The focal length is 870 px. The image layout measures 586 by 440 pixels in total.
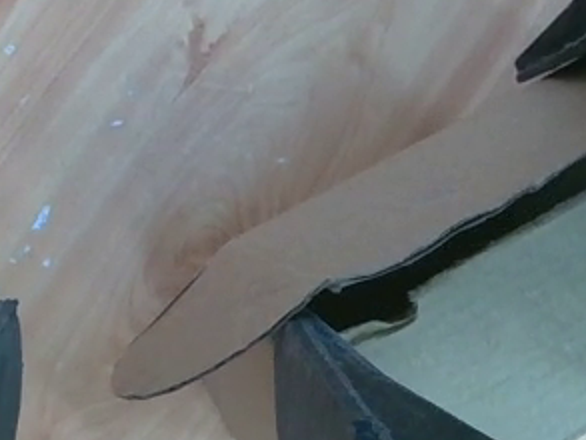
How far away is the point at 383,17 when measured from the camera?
0.298 m

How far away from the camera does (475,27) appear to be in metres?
0.308

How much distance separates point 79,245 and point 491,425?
0.433 feet

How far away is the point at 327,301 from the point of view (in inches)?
6.99

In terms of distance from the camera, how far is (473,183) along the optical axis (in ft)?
0.606

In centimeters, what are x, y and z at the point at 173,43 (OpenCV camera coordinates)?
(-3.9, -5.7, 27.5)

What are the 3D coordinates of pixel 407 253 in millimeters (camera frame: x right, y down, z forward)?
(21, 6, 172)

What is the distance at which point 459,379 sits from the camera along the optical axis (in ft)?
0.599

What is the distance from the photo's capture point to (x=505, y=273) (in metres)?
0.183

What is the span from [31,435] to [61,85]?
0.351ft

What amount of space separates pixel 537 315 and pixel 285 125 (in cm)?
12.1

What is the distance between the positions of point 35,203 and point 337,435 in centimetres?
17.8

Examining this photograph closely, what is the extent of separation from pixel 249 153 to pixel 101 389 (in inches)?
3.44

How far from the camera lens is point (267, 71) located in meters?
0.283

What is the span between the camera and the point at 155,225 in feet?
0.872

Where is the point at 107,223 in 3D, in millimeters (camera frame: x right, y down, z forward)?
(-58, 1, 261)

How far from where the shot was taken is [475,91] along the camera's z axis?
0.305 meters
